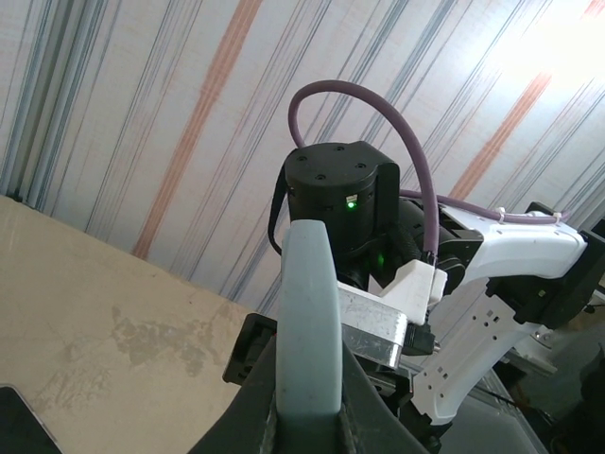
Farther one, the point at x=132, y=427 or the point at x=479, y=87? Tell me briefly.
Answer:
The point at x=479, y=87, I'd say.
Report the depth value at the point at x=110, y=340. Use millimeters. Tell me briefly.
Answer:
Around 529 mm.
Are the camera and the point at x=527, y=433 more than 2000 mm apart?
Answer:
no
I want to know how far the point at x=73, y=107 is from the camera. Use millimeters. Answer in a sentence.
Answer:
That's 682 mm.
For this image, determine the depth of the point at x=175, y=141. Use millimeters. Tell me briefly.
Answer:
710 mm from the camera.
